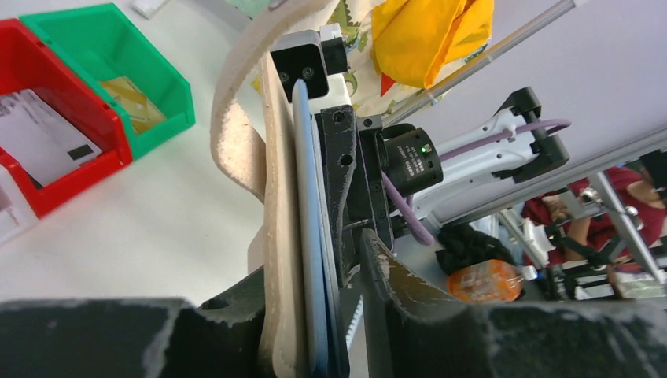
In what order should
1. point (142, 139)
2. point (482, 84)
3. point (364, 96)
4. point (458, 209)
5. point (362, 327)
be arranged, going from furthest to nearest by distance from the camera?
point (458, 209)
point (482, 84)
point (364, 96)
point (362, 327)
point (142, 139)

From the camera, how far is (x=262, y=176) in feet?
0.307

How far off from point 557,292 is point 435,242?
3.870 m

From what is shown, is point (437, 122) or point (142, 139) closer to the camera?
point (142, 139)

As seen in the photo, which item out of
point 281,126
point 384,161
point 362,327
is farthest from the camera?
point 362,327

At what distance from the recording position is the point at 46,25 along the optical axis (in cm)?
38.8

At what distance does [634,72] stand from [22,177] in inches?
38.47

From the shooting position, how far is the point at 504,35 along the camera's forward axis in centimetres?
68.0

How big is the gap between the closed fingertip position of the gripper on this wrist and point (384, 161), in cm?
14.8

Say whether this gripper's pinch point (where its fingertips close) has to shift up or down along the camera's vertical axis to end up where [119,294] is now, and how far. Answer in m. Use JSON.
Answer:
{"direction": "down", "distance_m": 0.102}

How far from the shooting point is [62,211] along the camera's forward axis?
383 mm

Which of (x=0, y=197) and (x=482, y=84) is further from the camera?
(x=482, y=84)

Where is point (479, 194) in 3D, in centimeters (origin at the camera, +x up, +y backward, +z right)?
(-1.1, -92.0, 38.0)

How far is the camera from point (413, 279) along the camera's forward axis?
0.089 metres

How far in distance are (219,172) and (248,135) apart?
0.493 metres

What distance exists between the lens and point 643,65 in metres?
0.659

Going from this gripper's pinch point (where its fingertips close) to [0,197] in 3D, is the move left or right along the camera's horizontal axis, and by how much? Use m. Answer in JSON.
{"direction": "left", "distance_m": 0.313}

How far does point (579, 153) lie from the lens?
789mm

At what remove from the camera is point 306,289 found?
8.5 centimetres

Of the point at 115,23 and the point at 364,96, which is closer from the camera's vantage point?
the point at 115,23

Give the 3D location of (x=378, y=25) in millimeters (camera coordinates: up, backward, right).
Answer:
(256, -528, 62)

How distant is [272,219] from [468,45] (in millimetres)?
695

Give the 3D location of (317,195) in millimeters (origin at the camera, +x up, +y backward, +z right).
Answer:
(-2, -97, -6)

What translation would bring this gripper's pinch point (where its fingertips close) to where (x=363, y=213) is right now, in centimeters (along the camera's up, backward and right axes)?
(0.4, -7.0, 1.8)

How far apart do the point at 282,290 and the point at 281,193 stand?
0.024m

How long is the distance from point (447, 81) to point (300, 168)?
0.586m

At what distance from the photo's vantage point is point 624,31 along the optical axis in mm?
637
